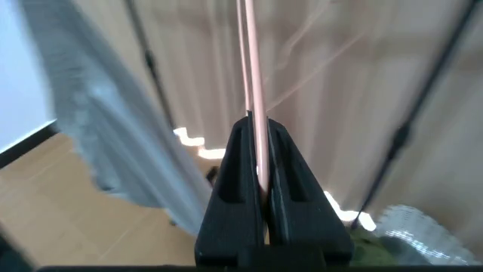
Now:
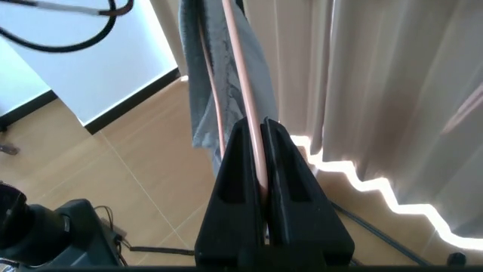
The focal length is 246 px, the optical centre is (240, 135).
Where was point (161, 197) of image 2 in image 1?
[87, 226]
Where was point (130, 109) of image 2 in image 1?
[46, 139]
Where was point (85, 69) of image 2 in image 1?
out of view
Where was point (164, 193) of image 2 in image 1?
[90, 221]
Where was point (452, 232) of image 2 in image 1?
[340, 208]
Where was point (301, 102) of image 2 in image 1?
[213, 116]
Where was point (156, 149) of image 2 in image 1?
[79, 177]
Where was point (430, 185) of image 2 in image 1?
[317, 172]
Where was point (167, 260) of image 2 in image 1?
out of view
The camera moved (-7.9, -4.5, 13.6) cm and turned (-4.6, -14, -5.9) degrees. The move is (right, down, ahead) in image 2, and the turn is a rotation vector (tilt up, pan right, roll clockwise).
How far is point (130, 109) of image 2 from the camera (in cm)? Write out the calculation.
Match in image 1: (46, 139)
Lens distortion: small
Without the rotation = (46, 139) rotated by (4.6, 14, 5.9) degrees = (130, 106)
Parallax in y = 106 − 109 = -3 px, too small to triangulate
Depth ≈ 206.9 cm
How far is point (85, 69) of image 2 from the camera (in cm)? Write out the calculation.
Match in image 1: out of view, so can't triangulate
Depth ≈ 174.9 cm
